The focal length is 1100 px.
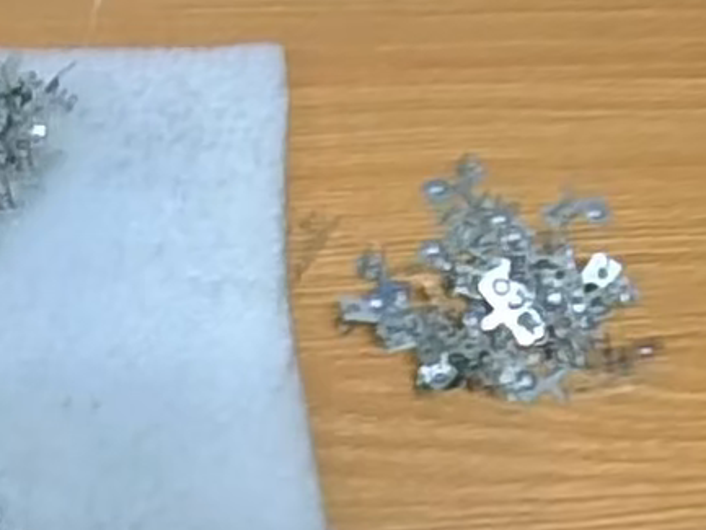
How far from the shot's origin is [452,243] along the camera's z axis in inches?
12.91

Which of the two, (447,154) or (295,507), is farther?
(447,154)

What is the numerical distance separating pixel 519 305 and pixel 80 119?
0.14 m

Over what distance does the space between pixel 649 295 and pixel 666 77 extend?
0.08 metres

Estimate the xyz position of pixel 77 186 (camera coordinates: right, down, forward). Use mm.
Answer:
(-78, -22, 306)

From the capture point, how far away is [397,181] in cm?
33.6

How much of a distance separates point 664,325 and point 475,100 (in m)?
0.09

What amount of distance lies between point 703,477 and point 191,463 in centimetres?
13.7

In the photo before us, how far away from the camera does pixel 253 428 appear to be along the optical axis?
286 mm

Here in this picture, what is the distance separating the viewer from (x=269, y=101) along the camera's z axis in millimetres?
327

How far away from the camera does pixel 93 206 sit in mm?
304

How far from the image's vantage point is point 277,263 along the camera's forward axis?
0.30m

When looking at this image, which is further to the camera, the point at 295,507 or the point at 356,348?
the point at 356,348

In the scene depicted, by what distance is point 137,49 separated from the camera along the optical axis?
0.33 meters

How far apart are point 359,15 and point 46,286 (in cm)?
14.2

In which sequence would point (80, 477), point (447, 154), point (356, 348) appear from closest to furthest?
point (80, 477)
point (356, 348)
point (447, 154)

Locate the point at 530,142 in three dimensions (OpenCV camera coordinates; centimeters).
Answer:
(5.5, -3.9, 34.9)

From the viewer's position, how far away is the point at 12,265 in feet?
0.96

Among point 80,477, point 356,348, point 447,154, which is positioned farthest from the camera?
point 447,154

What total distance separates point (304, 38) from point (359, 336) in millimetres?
103

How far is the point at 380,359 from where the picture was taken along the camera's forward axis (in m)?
0.31

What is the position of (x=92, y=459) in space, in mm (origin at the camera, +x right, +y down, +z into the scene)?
(-65, 48, 275)
